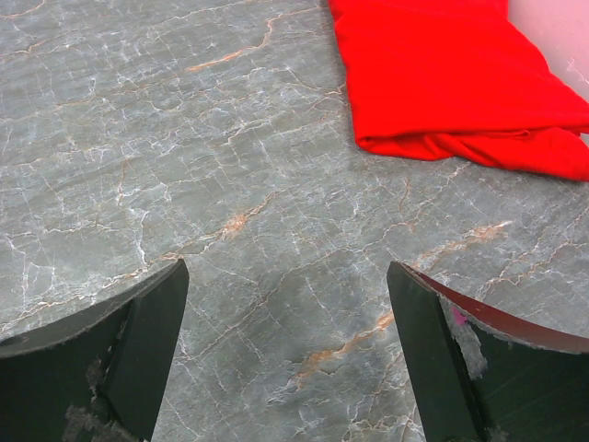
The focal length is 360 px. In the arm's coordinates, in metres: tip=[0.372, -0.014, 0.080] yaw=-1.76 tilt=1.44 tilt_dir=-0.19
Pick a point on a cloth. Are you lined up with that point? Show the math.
Cloth: pixel (446, 82)
Spot straight below the gripper: (288, 322)
Error right in the image: about 0.122 m
Error up in the image: about 0.174 m
Image right, in the arm's axes = (cos(yaw), sin(yaw)) = (cos(-1.76), sin(-1.76)) = (-0.188, -0.982)
Image up, in the arm's axes = (-sin(yaw), cos(yaw)) = (0.982, -0.188)
Move = error right * image right + error up * image up = 0.122 * (-0.188, -0.982) + 0.174 * (0.982, -0.188) = (0.148, -0.153) m
New position = tip + move = (0.372, -0.014) + (0.148, -0.153) = (0.520, -0.167) m
Distance to move = sqrt(0.148^2 + (-0.153)^2) = 0.213 m
Lined up (within 0.02 m)? 0.213 >= 0.02, so no
